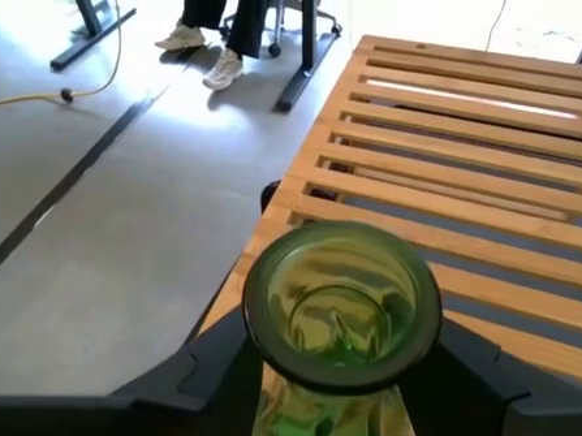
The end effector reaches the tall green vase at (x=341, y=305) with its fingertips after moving 0.002 metres right, 0.009 metres up and 0.012 metres back.
